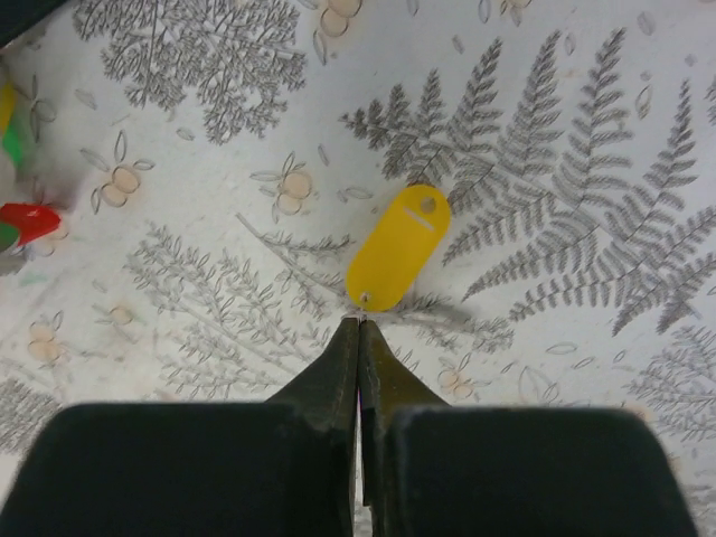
### Is pixel [216, 376] more than 8 centimetres from where the picture was taken?
yes

### In terms of depth, which comes first from the camera: pixel [459, 375] or pixel [461, 235]?
pixel [461, 235]

### How far away does pixel [655, 103] sit from the point where this was shot?
approximately 14.1 centimetres

### Pixel [186, 316] and pixel [142, 88]: which one is nearer to the camera?
pixel [142, 88]

### In this picture, how far from the camera is pixel [120, 94]?
approximately 14.1 centimetres

